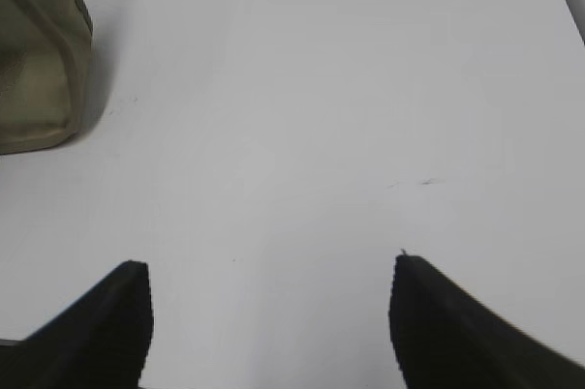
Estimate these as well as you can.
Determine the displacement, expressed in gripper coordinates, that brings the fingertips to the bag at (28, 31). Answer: left 16.3 cm, up 4.1 cm and forward 25.3 cm
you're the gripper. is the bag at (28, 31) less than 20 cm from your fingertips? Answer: no
